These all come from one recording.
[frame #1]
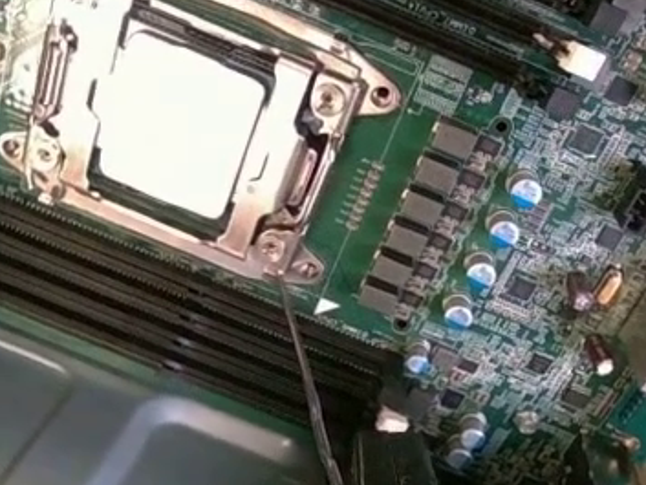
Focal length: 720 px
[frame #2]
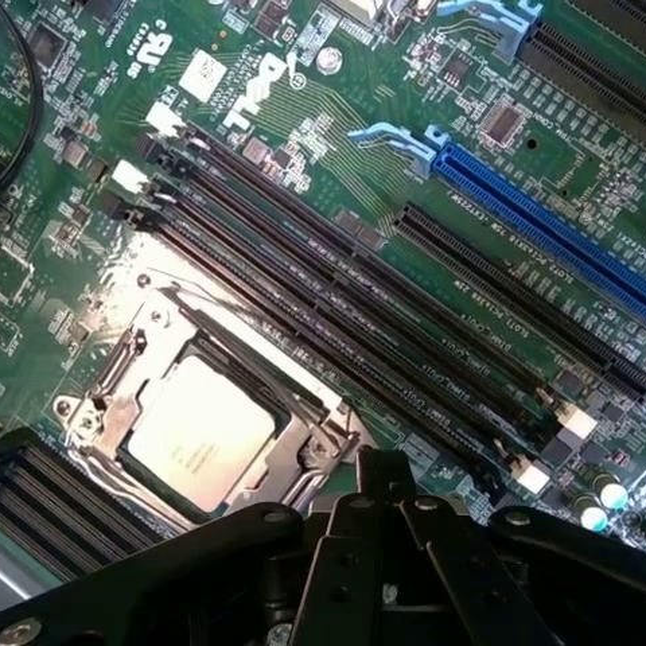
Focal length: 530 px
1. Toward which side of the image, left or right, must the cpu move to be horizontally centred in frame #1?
right
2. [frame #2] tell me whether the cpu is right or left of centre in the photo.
left
